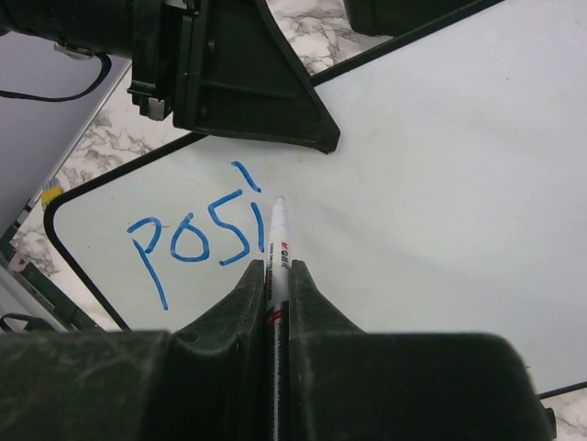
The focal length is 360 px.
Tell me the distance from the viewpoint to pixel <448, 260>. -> 23.4 centimetres
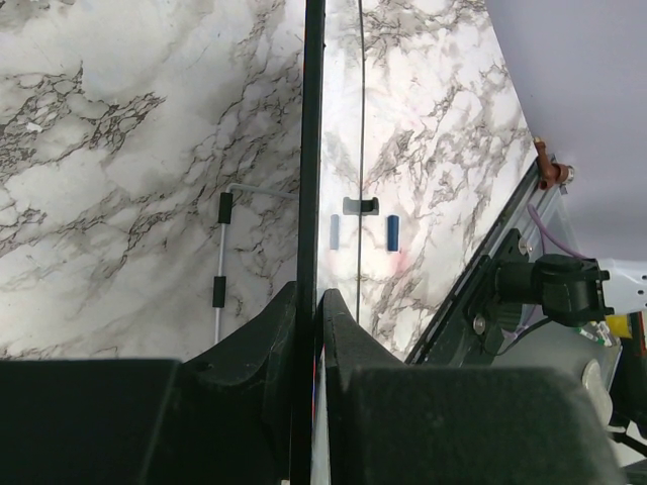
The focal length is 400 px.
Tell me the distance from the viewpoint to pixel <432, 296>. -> 51.8 centimetres
